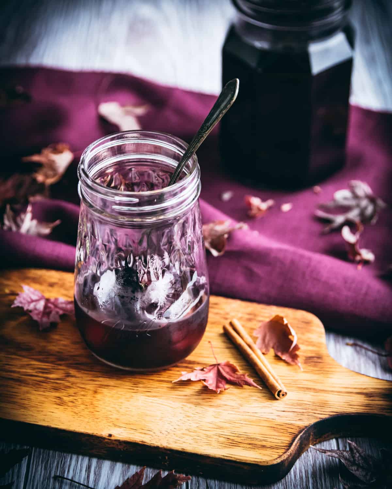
Input: Report the depth value at the glass jar seen at (139, 252). In m, please. Use a full sentence.
Output: The camera sees the glass jar seen at (139, 252) at a depth of 0.532 meters.
Input: Report the depth value at the jar rim seen at (137, 199). In m, please. Use a full sentence.
Output: The camera sees the jar rim seen at (137, 199) at a depth of 0.503 meters.
Input: Report the depth value at the metal spoon. In m, please. Use a full sentence.
Output: The camera sees the metal spoon at a depth of 0.509 meters.
Input: Report the depth value at the cinnamon stick seen at (254, 358). In m, please. Use a full sentence.
Output: The camera sees the cinnamon stick seen at (254, 358) at a depth of 0.576 meters.
Input: Based on this photo, what's the distance between the jar rim seen at (137, 199) and the glass jar seen at (139, 252) in m? Use a full sentence.
Output: From the jar rim seen at (137, 199) to the glass jar seen at (139, 252) it is 0.041 meters.
Input: teleop here, will the jar rim seen at (137, 199) fit between the pads at 0.029 meters open? Answer yes or no.
Output: no
